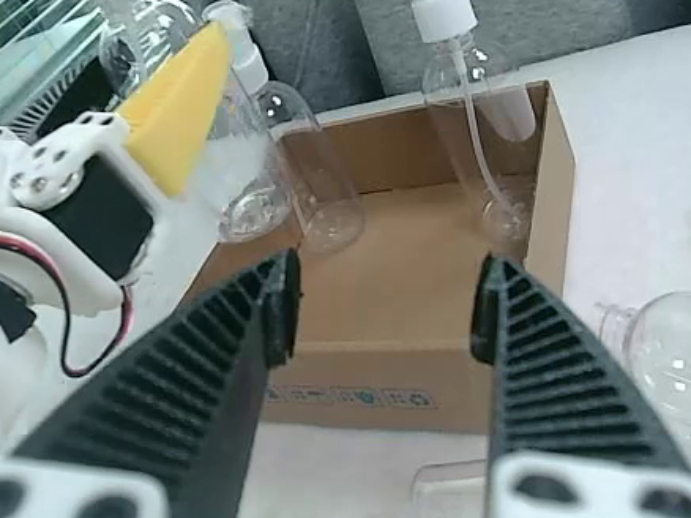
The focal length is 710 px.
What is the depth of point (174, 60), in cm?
23.6
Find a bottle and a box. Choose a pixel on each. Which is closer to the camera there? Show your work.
Bottle: pixel (478, 116), depth ≈ 32.5 cm
Box: pixel (384, 360), depth ≈ 25.9 cm
Depths: 25.9 < 32.5
Answer: box
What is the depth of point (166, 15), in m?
0.26
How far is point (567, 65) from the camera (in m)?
0.47
